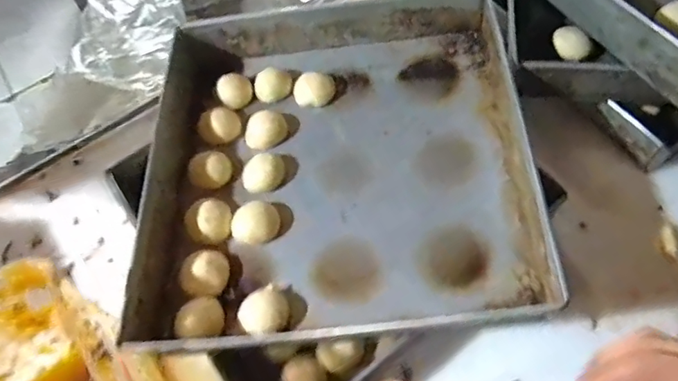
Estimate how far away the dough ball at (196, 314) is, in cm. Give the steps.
Endpoints: (175, 318), (225, 318)
True span ≈ 5.0 cm
Span in pixels = 225 − 175 = 50 px
Focal length ≈ 500 px
Distance = focal length × true span / span in pixels = 500 × 5.0 / 50 = 50.0 cm
